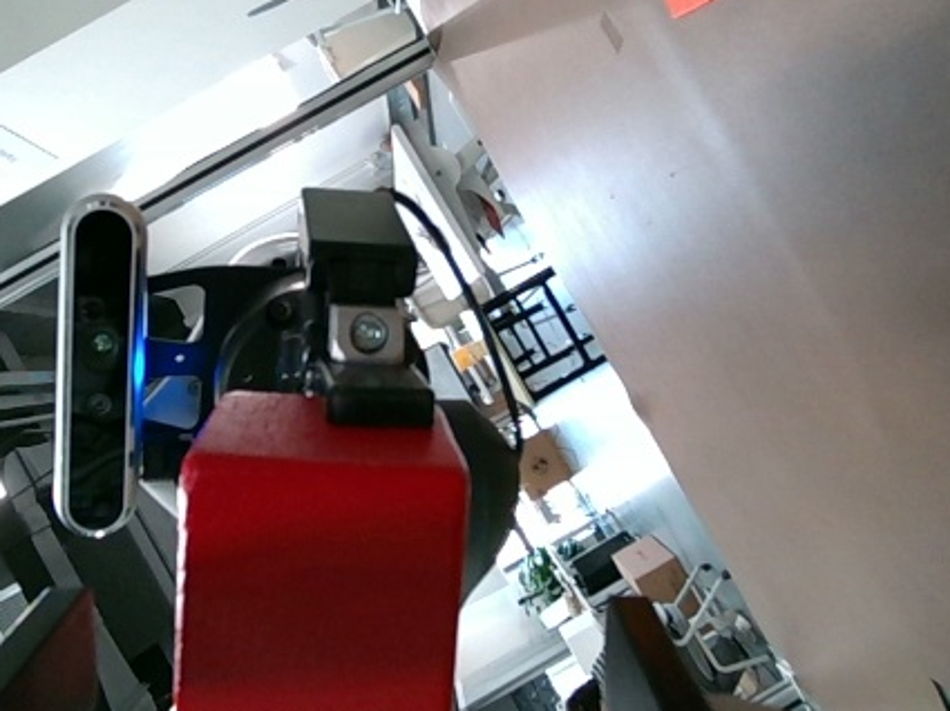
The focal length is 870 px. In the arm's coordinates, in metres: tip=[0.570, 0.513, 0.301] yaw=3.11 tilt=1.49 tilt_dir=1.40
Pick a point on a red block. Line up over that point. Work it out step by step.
Red block: pixel (320, 584)
Where the gripper would land: right of the image
Error right in the image: about -0.003 m
Error up in the image: about -0.028 m
Image right, in the arm's axes = (cos(yaw), sin(yaw)) = (cos(3.11), sin(3.11)) = (-1.000, 0.032)
Image up, in the arm's axes = (-sin(yaw), cos(yaw)) = (-0.032, -1.000)
Move = error right * image right + error up * image up = -0.003 * (-1.000, 0.032) + (-0.028) * (-0.032, -1.000) = (0.004, 0.028) m
New position = tip + move = (0.570, 0.513) + (0.004, 0.028) = (0.574, 0.541) m
Length of the move = sqrt(0.004^2 + 0.028^2) = 0.028 m
Lined up to begin with (within 0.02 m)? 0.028 >= 0.02, so no
